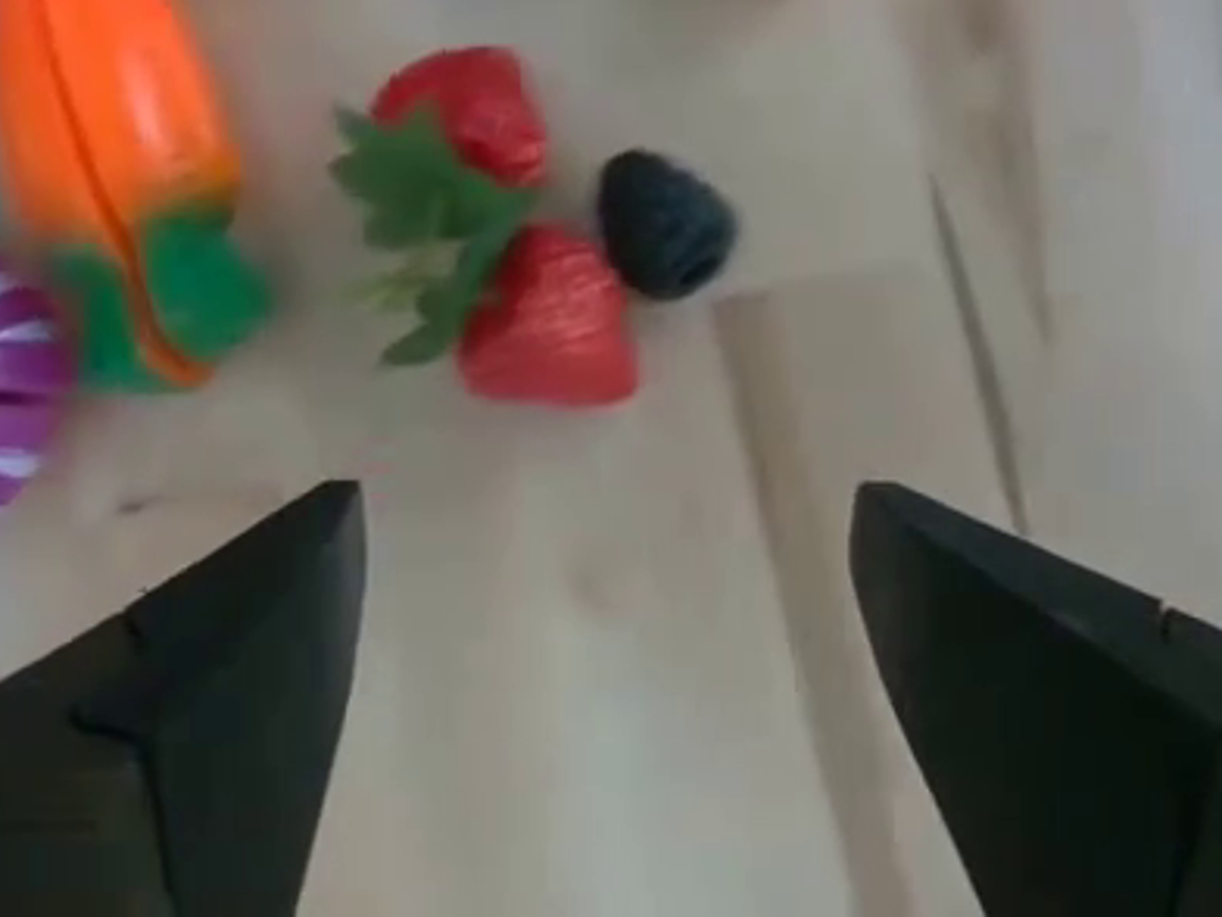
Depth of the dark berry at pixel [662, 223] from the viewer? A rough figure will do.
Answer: About 18 cm.
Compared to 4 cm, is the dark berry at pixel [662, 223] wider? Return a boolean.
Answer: False
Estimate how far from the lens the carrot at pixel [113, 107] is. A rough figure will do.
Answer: About 17 cm.
